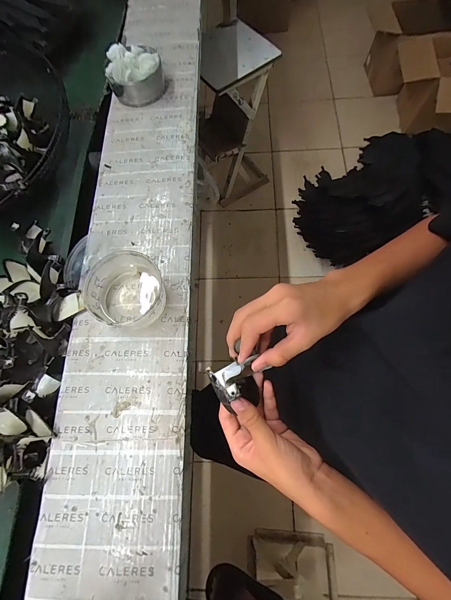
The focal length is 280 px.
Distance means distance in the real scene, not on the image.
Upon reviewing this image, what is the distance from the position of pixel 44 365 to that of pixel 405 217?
58.54 inches

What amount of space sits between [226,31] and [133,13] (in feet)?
1.866

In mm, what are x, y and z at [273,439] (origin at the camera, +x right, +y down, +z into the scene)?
(53, 152, 309)

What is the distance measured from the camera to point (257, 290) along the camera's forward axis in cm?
139.8

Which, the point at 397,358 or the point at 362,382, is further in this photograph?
the point at 362,382

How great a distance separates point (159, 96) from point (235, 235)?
0.911m

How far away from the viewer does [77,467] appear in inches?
15.89

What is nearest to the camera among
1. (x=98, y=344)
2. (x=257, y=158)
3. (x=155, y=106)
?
(x=98, y=344)

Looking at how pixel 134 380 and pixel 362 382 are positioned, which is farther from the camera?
pixel 134 380

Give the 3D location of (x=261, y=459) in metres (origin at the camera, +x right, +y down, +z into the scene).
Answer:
(0.040, 0.174, 0.309)

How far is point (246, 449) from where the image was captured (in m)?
0.322

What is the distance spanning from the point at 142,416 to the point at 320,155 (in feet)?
5.810

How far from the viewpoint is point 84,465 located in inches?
15.90

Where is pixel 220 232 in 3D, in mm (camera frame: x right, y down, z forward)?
(-28, -364, 1520)

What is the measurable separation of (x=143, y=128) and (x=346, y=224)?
988 mm

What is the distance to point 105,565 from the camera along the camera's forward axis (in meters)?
0.364

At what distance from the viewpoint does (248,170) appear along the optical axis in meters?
1.568

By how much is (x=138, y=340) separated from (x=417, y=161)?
5.540 feet

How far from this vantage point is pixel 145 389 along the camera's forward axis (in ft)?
1.418

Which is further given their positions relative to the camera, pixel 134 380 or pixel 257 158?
pixel 257 158

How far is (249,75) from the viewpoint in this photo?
1.068 metres

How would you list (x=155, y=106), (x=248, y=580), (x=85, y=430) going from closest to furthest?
1. (x=85, y=430)
2. (x=155, y=106)
3. (x=248, y=580)

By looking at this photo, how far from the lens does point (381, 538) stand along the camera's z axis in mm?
286
